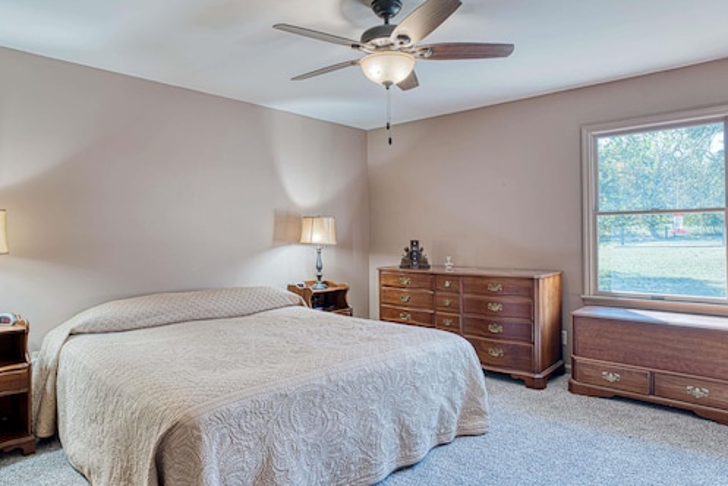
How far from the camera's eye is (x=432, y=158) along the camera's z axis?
5.04 meters

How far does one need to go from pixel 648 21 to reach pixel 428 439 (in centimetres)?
271

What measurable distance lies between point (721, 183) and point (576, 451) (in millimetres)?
2285

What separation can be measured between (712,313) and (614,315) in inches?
26.1

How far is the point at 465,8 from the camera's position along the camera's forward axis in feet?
8.37

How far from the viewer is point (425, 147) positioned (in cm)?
509

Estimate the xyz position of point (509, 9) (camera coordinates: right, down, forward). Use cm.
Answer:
(79, -129, 259)

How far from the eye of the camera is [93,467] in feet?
7.05

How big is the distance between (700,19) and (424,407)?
8.99ft

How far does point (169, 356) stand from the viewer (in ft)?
7.50

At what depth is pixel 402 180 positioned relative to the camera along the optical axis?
5.30 metres

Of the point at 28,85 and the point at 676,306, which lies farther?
the point at 676,306

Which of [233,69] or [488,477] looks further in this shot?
[233,69]

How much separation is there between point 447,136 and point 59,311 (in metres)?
3.84

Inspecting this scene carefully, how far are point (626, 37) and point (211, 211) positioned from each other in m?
3.29

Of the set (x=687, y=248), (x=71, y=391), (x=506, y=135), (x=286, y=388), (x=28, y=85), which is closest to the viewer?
(x=286, y=388)

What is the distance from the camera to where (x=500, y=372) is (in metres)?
4.02

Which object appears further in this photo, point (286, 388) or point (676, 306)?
point (676, 306)

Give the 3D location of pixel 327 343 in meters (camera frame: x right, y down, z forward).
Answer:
(-0.21, 0.56, 2.62)

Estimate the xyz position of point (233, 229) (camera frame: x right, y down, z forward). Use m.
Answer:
(-1.19, -0.13, 4.13)

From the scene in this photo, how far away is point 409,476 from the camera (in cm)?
242

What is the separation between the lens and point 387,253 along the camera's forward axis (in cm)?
549

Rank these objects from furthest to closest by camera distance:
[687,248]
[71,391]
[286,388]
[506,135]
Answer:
[506,135]
[687,248]
[71,391]
[286,388]
